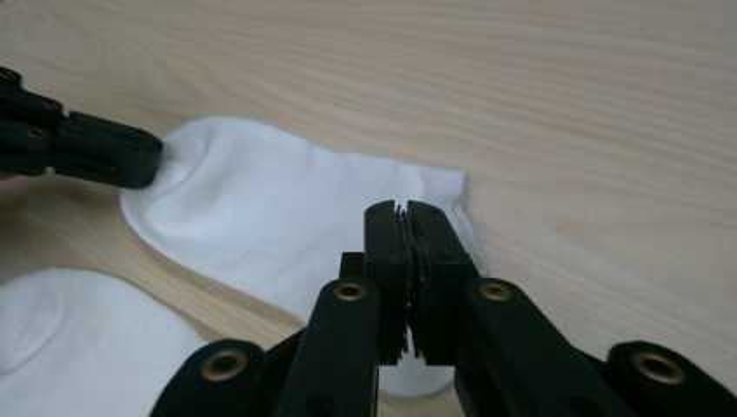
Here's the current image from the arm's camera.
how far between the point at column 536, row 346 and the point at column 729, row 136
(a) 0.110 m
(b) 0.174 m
b
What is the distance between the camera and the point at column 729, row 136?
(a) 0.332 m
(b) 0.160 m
b
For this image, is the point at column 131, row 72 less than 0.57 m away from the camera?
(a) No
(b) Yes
b
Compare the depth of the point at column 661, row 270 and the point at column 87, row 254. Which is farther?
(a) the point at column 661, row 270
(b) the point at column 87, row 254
b
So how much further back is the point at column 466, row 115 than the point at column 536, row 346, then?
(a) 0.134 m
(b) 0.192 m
a
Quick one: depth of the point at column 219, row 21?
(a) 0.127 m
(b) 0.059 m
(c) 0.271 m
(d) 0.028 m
c
